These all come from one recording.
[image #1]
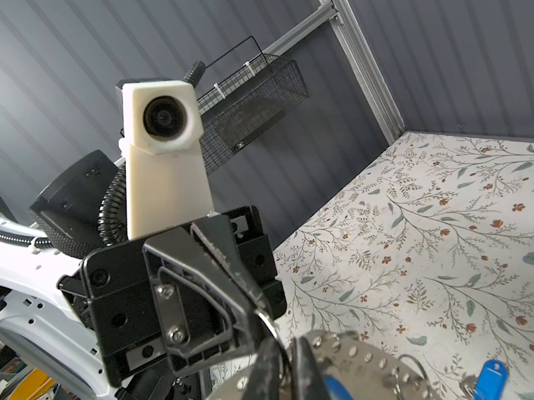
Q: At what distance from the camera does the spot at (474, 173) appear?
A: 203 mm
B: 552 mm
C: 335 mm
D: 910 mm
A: B: 552 mm
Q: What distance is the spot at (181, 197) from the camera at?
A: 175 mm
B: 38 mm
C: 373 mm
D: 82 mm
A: A: 175 mm
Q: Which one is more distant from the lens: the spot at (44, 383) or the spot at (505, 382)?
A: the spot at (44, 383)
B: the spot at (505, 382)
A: A: the spot at (44, 383)
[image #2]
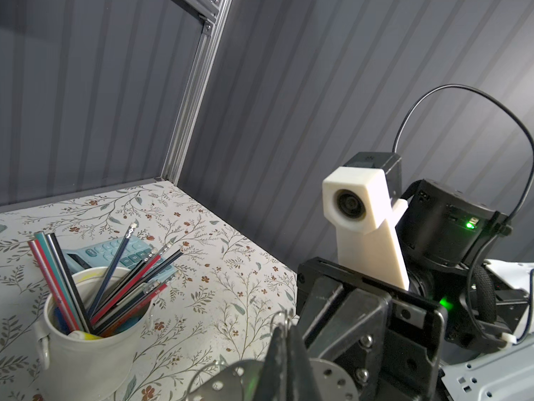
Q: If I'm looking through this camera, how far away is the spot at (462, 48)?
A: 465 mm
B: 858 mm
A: A: 465 mm
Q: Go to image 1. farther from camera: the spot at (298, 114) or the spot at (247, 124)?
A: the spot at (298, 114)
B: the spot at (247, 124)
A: A: the spot at (298, 114)
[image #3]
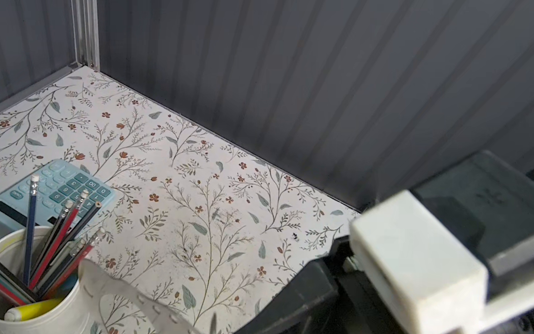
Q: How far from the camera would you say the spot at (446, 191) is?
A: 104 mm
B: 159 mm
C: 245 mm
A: A: 104 mm
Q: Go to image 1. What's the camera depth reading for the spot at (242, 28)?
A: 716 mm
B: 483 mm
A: A: 716 mm
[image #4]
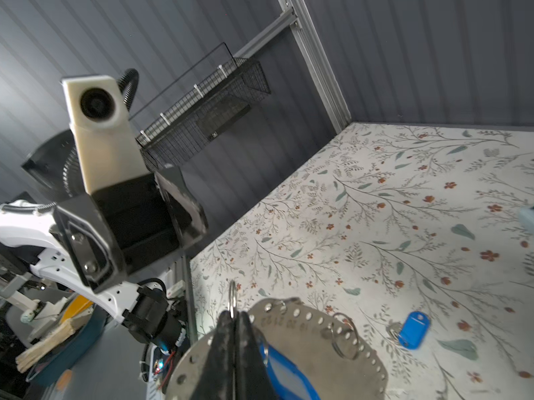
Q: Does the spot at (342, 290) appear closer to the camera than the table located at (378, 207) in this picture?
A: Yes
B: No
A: A: Yes
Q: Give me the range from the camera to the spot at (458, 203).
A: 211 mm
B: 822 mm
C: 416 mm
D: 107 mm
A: C: 416 mm
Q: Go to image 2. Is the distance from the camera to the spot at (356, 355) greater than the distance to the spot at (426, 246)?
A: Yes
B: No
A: B: No
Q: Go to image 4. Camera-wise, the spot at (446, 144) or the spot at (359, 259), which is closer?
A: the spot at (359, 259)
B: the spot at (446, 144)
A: A: the spot at (359, 259)
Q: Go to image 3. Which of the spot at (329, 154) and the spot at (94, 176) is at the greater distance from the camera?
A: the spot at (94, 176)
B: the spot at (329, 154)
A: B: the spot at (329, 154)
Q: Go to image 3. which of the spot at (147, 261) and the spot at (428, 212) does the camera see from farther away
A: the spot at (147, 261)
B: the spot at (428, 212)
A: A: the spot at (147, 261)
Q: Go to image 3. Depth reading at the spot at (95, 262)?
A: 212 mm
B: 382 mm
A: B: 382 mm
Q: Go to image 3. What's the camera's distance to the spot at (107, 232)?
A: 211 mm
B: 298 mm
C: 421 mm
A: C: 421 mm
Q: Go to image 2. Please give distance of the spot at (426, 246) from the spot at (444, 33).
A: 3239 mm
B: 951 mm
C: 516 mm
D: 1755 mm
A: C: 516 mm
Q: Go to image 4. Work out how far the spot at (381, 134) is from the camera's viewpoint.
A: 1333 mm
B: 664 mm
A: B: 664 mm
